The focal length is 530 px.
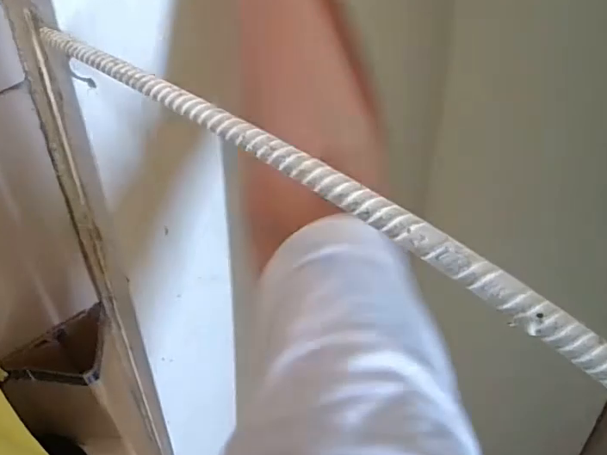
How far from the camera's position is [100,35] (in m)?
0.321

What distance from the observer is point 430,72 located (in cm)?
78.6

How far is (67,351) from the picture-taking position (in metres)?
0.587

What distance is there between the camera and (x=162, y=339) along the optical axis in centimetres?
55.5
